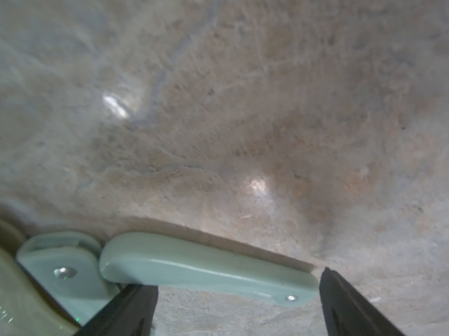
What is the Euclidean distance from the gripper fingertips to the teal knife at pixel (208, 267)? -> 2.6 centimeters
